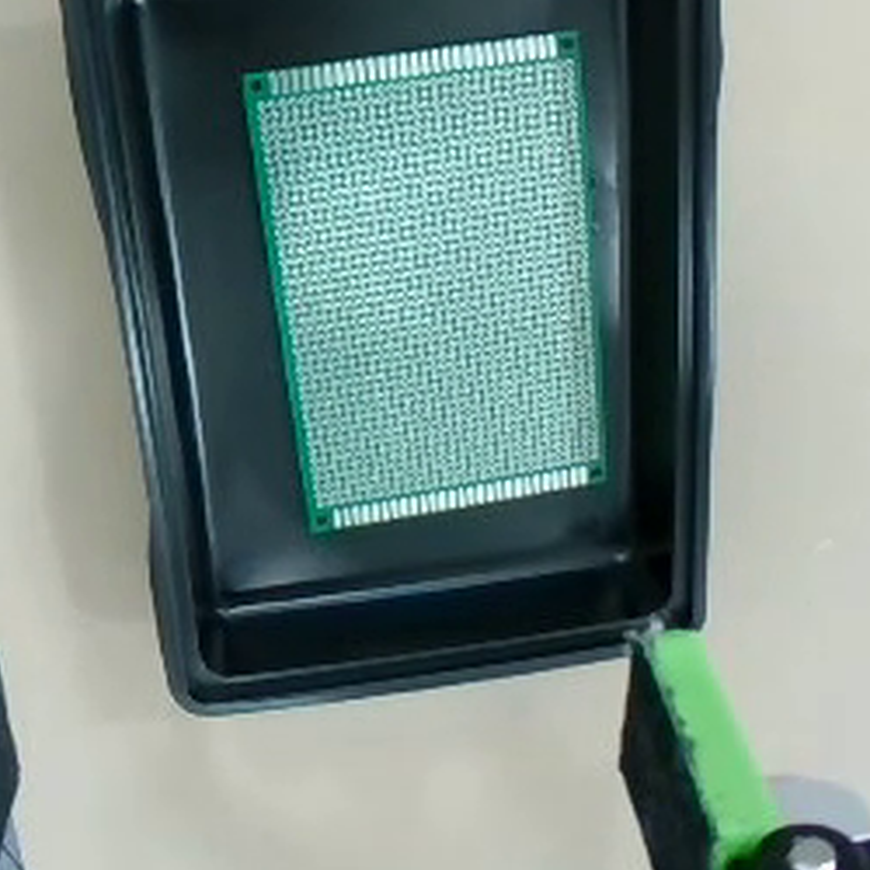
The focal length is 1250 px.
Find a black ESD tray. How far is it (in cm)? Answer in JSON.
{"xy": [273, 614], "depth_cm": 31.9}
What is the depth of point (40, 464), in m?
0.309
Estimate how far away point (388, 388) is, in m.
0.308
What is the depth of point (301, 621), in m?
0.317
